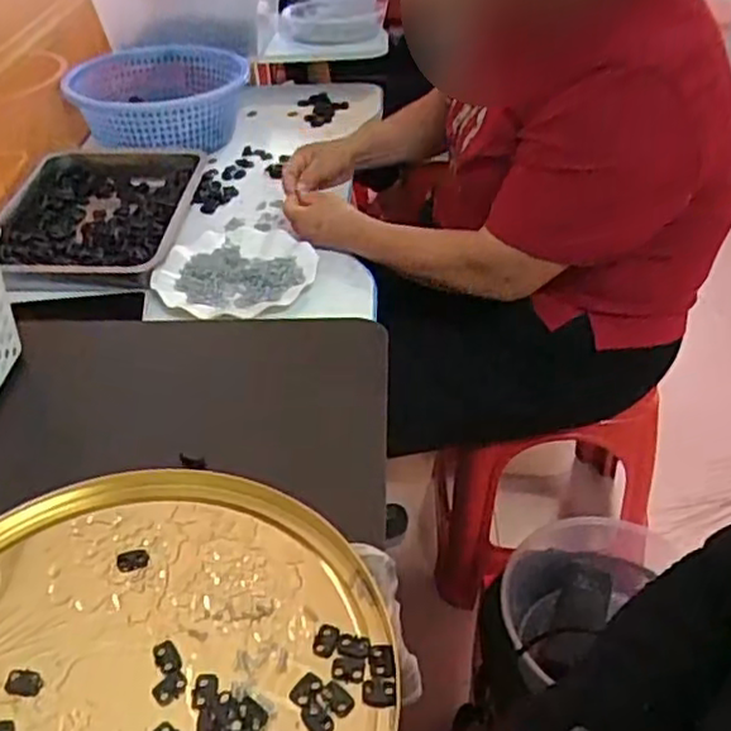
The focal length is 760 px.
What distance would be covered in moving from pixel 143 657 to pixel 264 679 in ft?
0.23

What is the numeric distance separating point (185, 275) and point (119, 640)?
548 millimetres

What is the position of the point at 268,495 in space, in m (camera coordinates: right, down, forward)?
(-0.063, 0.085, 0.501)

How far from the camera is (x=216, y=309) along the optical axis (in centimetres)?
86.4

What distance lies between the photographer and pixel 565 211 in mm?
788

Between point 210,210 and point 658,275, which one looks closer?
point 658,275

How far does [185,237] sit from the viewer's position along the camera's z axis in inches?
37.63

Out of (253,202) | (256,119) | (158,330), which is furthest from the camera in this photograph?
(256,119)

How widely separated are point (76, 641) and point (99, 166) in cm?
86.7

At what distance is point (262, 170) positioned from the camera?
1186 millimetres

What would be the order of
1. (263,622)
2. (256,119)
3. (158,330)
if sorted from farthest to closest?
(256,119)
(158,330)
(263,622)

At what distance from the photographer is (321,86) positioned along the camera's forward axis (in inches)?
56.01

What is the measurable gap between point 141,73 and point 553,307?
84.3 centimetres

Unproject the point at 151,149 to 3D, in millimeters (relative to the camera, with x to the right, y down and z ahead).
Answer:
(-323, -325, 1153)

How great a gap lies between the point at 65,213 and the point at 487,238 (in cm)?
61.7

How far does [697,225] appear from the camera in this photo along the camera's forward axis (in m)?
0.86

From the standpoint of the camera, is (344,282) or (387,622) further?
(344,282)

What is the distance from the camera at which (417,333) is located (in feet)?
2.83

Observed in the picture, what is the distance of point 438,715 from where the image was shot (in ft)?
4.08

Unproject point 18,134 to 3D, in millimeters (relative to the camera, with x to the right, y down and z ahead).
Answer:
(-529, -351, 1164)

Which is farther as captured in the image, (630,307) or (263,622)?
(630,307)

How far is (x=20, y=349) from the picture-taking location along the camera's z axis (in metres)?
0.65

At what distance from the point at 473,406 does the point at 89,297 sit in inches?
18.96
